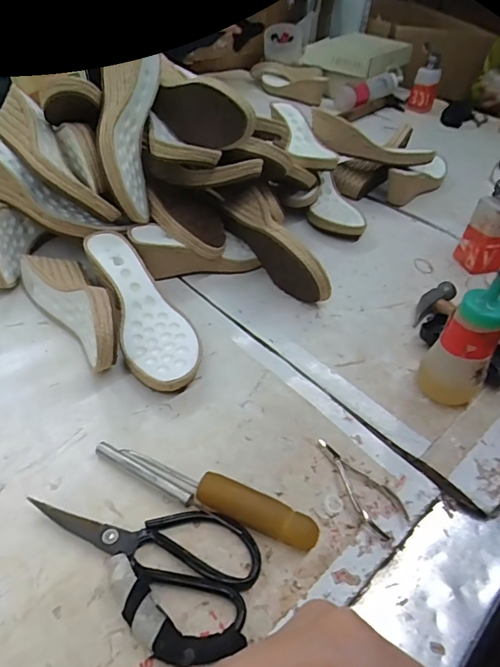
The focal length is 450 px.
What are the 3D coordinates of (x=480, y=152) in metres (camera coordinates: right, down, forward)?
(0.544, -0.428, 1.072)

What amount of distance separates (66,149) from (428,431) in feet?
1.95

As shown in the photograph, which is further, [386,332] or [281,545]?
[386,332]

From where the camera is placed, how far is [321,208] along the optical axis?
77.6cm

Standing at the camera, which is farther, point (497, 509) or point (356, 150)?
point (356, 150)

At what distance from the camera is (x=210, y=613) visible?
33.3cm

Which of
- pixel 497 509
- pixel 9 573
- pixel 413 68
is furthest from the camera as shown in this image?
pixel 413 68

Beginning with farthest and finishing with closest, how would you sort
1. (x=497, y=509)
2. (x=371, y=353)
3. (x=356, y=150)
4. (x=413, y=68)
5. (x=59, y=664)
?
(x=413, y=68) > (x=356, y=150) > (x=371, y=353) > (x=497, y=509) > (x=59, y=664)

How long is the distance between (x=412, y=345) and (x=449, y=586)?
279mm

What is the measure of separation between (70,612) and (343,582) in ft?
0.68

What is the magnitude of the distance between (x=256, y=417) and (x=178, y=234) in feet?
0.90

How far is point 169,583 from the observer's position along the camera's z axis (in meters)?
0.34

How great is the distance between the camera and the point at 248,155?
61.7 centimetres

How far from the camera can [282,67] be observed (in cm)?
135.1

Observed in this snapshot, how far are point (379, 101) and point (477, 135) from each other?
27.1cm

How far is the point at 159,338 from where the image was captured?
0.51 m

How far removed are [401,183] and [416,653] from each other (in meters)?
0.70

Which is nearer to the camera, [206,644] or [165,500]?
[206,644]

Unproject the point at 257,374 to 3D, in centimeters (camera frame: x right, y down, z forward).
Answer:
(0.8, 4.6, 51.7)

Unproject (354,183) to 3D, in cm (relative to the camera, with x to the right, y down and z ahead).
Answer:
(19.4, -27.7, 84.0)

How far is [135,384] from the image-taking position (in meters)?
0.48

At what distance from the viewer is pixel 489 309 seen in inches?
16.86

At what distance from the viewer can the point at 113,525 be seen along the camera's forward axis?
1.220 ft
